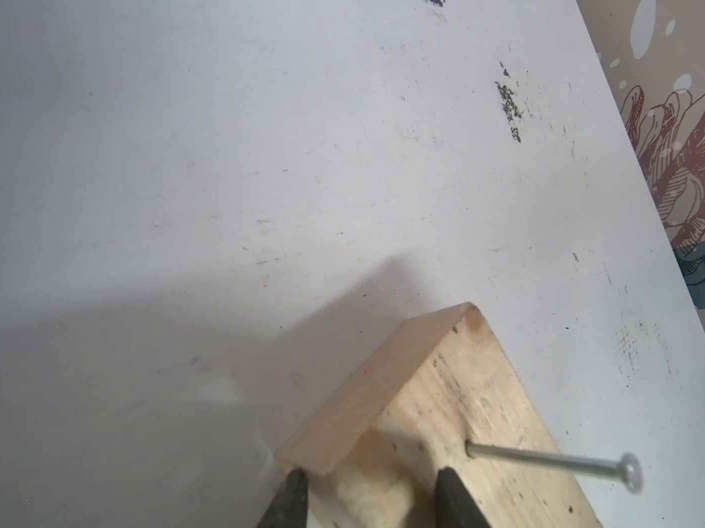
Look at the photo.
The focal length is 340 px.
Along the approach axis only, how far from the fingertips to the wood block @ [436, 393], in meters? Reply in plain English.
In the pointing direction, the distance still to close between the jaws and the wood block @ [436, 393] is 0.018 meters.
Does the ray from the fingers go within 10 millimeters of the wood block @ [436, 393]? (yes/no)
No
